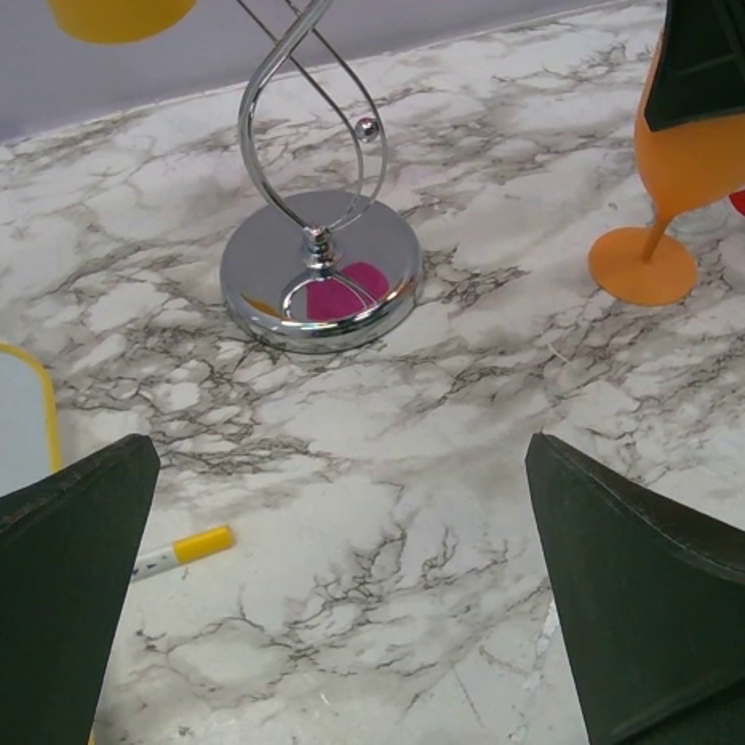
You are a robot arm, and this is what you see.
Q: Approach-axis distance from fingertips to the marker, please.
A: roughly 6.6 centimetres
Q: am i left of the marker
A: no
